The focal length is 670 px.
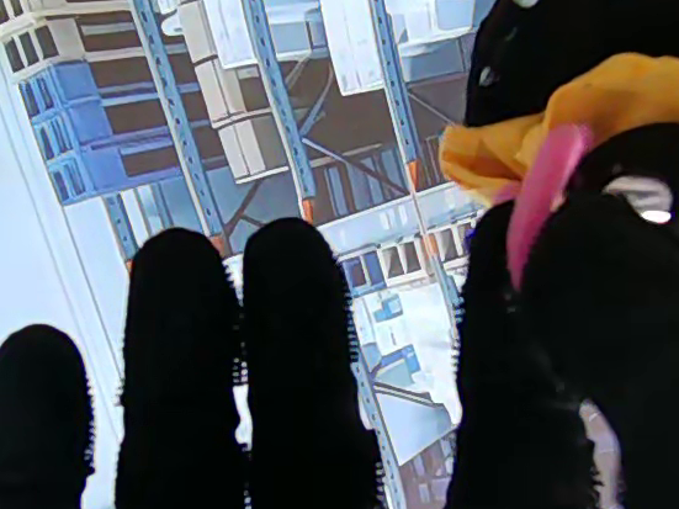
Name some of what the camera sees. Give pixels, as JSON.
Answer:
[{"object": "pink band", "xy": [545, 190]}]

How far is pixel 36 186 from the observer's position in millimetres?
436

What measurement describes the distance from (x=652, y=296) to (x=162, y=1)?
49.7 centimetres

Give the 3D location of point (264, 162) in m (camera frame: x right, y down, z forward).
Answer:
(-0.062, -0.074, 0.559)

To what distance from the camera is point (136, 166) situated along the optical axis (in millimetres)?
483

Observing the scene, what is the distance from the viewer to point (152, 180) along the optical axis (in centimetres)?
49.1

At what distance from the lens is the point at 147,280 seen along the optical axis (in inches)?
4.21

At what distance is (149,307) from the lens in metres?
0.105

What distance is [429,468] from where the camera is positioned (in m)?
0.665

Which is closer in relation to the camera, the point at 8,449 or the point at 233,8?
the point at 8,449

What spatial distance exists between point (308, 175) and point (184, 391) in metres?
0.495

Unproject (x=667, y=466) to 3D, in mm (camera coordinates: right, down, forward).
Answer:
(31, 20, 63)

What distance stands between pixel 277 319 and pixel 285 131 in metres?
0.481

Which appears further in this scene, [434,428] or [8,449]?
[434,428]

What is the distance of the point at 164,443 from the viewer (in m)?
0.098

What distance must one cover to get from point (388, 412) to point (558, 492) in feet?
1.760

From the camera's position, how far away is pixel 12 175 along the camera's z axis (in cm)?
42.8

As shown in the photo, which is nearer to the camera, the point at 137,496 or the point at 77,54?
the point at 137,496
